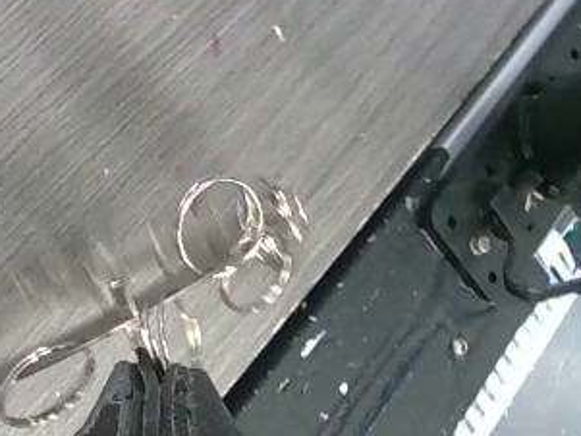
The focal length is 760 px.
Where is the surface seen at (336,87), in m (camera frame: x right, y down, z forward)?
(0.021, -0.062, 0.381)

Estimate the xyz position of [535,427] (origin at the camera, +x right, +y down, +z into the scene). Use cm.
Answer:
(13.6, 11.8, 43.7)

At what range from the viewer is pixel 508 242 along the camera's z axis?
0.427 metres

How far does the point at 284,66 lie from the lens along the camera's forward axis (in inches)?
14.34

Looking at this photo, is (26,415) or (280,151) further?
(280,151)

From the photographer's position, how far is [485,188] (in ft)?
1.378

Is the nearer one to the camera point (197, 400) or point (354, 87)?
point (197, 400)

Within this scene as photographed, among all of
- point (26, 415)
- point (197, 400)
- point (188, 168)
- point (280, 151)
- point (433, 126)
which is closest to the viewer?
point (197, 400)

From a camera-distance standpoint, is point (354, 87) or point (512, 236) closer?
point (354, 87)

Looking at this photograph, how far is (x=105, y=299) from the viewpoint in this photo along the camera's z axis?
0.300m

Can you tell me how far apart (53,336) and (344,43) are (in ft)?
0.664

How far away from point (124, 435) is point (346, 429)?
0.918 feet

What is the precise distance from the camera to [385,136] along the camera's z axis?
395mm

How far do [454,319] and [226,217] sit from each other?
14.3 centimetres

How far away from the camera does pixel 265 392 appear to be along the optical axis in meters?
0.341

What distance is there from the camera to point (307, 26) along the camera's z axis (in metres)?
0.374

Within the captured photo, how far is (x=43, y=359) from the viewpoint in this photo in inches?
10.74

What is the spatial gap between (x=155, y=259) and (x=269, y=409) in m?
0.088

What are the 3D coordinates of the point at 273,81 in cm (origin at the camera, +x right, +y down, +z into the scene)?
(-0.9, -6.2, 35.9)

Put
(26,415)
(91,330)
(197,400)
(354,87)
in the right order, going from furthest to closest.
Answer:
(354,87) > (91,330) > (26,415) > (197,400)

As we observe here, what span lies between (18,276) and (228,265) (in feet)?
0.307

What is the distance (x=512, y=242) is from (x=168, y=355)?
0.210 meters

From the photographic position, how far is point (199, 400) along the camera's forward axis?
4.50 inches
